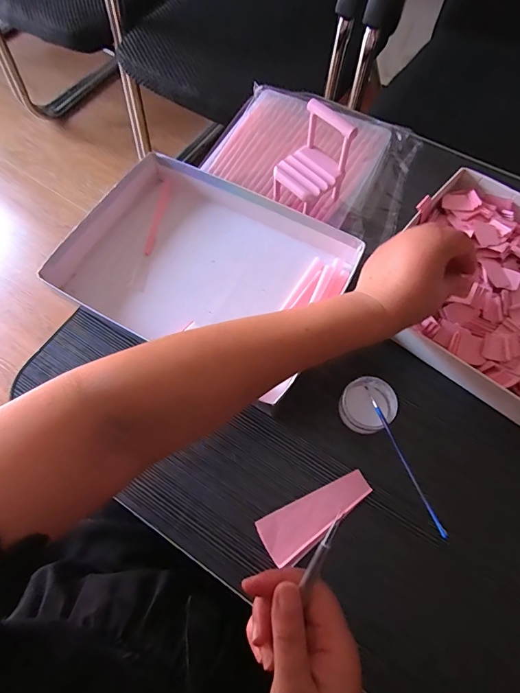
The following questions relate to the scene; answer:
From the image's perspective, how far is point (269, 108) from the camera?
1.802 feet

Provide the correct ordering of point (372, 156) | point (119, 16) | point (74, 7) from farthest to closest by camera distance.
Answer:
point (74, 7) > point (119, 16) > point (372, 156)

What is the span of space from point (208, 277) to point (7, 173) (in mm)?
1335

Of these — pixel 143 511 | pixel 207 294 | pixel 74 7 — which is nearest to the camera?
pixel 143 511

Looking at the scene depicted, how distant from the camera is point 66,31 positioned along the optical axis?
953mm

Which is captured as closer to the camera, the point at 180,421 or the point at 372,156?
the point at 180,421

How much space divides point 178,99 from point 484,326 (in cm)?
69.9

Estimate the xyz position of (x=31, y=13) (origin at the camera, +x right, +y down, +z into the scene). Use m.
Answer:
(-0.552, -0.806, 0.924)

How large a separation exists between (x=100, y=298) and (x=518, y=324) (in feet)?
1.473

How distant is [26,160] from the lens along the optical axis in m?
1.331

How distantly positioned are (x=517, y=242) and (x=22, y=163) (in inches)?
60.18

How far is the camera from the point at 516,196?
0.447m

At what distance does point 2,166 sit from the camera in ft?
4.370

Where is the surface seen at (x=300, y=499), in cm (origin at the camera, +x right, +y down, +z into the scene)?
(3.8, 14.2, 35.5)

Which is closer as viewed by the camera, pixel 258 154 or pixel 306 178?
pixel 306 178

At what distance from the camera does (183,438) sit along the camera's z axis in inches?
10.24

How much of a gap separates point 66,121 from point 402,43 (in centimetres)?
114.4

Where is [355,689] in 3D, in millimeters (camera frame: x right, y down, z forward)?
(59, 213, 237)

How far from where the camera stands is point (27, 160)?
133.3 cm

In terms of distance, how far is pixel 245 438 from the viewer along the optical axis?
371 millimetres

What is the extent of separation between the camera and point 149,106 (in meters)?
1.168

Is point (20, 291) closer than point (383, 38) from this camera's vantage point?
No

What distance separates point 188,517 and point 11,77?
155.1cm
